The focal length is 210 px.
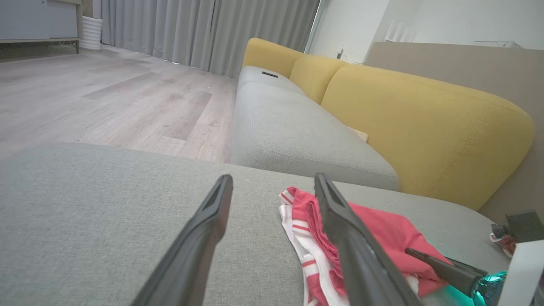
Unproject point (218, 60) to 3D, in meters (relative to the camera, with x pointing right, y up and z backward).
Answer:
(-0.865, 1.645, -3.316)

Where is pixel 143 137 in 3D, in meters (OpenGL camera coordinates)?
(-0.673, 0.130, -1.076)

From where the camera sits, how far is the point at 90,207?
0.726 feet

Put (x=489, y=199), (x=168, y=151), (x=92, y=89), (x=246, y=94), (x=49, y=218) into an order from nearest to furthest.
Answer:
(x=49, y=218) < (x=489, y=199) < (x=168, y=151) < (x=246, y=94) < (x=92, y=89)

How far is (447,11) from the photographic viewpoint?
52.27 inches

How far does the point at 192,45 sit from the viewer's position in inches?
124.49

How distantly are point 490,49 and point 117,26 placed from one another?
13.409 feet

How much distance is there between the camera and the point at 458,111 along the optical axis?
63.3 cm

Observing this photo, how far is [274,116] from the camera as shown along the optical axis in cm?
79.5

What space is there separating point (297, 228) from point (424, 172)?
0.667 m

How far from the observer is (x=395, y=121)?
2.837 ft

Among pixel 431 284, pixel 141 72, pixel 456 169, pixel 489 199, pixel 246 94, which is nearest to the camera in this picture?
pixel 431 284

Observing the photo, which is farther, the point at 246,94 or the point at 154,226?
the point at 246,94

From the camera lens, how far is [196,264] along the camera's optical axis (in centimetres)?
6.2

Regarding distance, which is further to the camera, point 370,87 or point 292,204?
point 370,87

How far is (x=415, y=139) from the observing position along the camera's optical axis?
753mm

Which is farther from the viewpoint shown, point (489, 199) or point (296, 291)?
point (489, 199)

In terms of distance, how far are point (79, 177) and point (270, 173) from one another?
0.293 metres

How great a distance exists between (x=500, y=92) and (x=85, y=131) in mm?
1816

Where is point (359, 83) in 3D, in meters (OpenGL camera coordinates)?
(0.504, 0.453, -1.184)

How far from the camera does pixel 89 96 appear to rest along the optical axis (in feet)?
4.261

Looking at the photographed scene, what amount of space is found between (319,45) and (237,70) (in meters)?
1.371

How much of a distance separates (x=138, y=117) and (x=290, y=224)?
1.341 m
